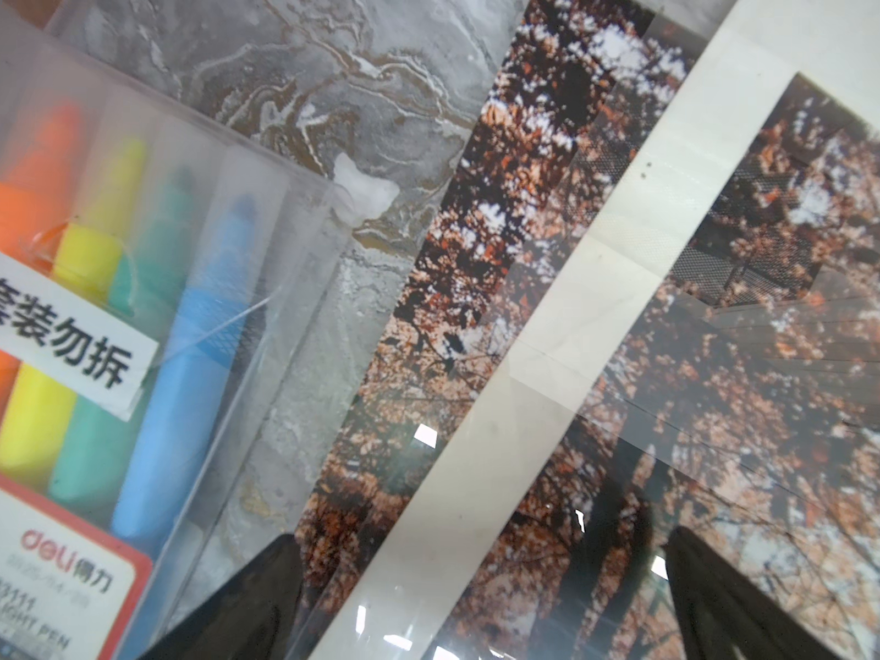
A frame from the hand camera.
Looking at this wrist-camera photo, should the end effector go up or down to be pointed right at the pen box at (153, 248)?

Up.

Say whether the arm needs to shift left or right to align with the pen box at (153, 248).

Left.

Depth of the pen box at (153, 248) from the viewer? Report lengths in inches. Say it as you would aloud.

Four inches.

